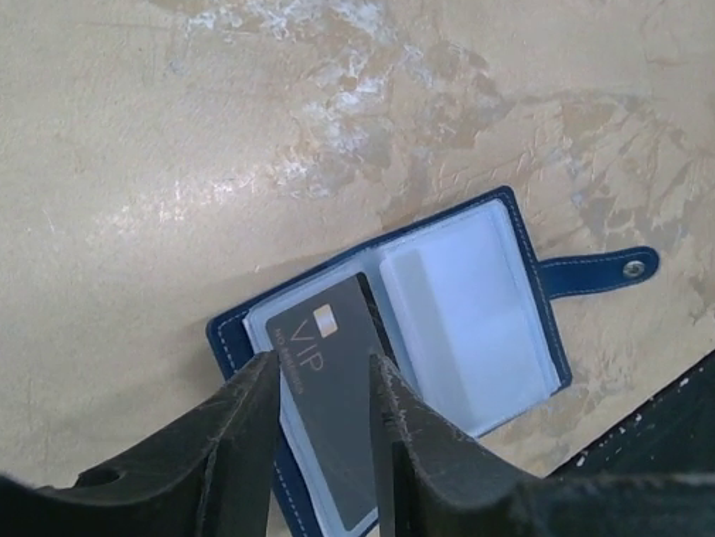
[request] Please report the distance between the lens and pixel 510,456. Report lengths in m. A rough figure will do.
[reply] ~0.27 m
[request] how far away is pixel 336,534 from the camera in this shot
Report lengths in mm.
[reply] ~198 mm
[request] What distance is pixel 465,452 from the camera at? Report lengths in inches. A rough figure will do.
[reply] ~3 in
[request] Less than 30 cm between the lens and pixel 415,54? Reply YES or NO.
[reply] YES
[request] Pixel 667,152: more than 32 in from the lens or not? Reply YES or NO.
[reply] NO
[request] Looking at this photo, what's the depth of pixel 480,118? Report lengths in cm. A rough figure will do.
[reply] ~27 cm
